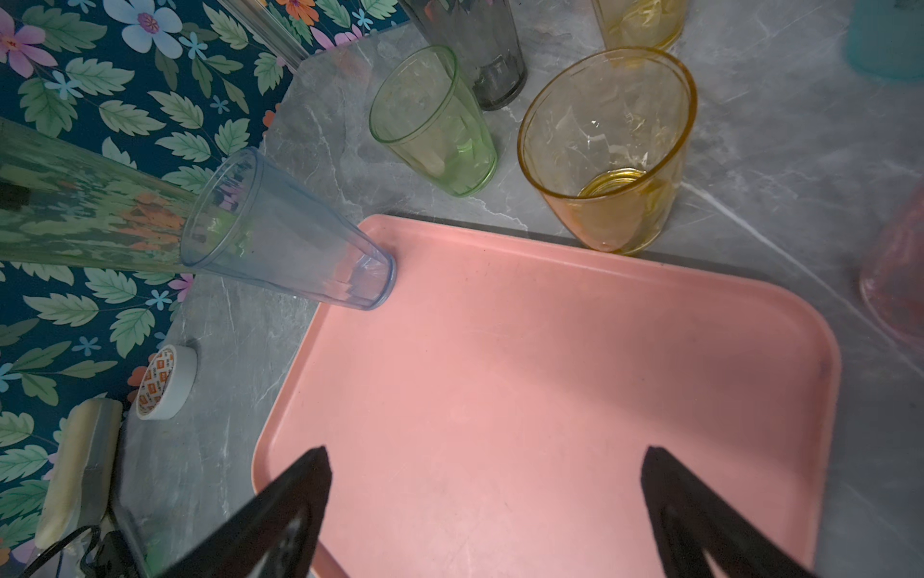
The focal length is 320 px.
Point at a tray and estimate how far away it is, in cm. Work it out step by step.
Location: (550, 350)
Opposite edges: (283, 385), (826, 468)
Apparent span = √((826 - 283)² + (468 - 385)²) = 549 px
Actual span ≈ 40.0 cm
Depth = focal length · actual span / apparent span = 320 · 40.0 / 549 = 23.3 cm
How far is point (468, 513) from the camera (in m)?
0.214
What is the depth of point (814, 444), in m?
0.151
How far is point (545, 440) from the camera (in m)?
0.206
